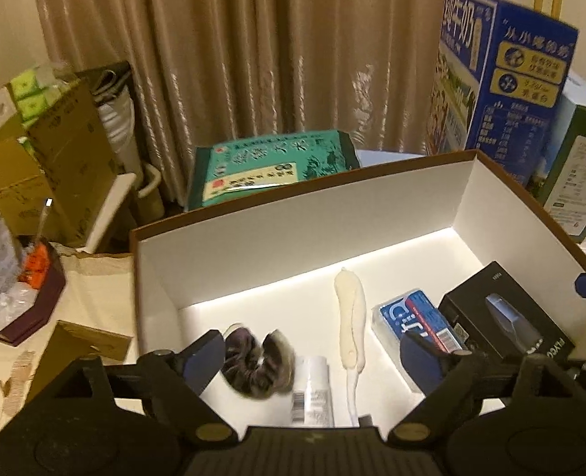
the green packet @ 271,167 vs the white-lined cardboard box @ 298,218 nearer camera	the white-lined cardboard box
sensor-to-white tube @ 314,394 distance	9 in
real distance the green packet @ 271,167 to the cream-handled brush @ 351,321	8 in
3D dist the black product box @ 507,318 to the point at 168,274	12 in
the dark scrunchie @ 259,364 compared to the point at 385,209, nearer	the dark scrunchie @ 259,364
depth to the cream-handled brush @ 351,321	12 in
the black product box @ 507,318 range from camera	10 in
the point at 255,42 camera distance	41 in
